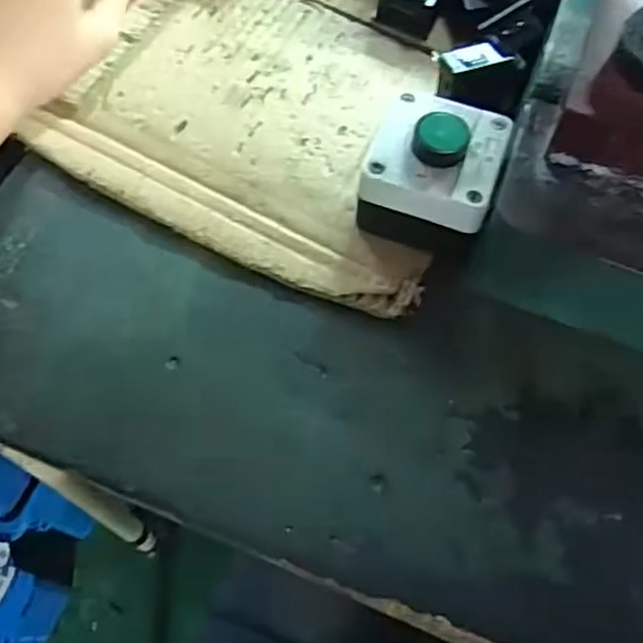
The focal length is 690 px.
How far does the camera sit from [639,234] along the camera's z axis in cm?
32.7

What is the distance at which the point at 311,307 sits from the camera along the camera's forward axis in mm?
370

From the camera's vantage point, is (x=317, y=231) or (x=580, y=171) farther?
(x=317, y=231)

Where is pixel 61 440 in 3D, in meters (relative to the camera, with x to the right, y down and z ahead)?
(-0.123, 0.055, 0.336)

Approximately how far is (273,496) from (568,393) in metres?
0.159

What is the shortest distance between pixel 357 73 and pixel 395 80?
0.025m

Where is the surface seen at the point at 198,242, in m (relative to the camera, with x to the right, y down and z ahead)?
(-0.068, -0.044, 0.380)

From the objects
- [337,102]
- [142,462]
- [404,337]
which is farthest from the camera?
[337,102]

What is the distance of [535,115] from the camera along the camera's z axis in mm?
354

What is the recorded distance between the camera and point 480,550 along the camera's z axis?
12.81 inches

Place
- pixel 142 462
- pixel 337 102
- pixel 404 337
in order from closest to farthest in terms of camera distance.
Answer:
pixel 142 462 < pixel 404 337 < pixel 337 102

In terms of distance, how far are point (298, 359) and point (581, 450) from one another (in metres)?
0.148

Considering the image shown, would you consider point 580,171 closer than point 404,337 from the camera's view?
Yes

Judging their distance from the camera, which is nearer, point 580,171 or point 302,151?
point 580,171

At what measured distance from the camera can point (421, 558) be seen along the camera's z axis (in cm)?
32.1

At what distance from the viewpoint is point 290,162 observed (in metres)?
0.403

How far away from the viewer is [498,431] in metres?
0.352

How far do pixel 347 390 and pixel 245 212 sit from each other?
0.116 meters

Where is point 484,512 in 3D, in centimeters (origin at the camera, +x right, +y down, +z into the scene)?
(7.6, 8.8, 33.4)

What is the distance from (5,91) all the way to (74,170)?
0.304 ft

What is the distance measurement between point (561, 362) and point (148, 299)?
222mm

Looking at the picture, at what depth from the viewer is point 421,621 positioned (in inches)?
12.49

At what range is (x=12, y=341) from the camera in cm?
35.3
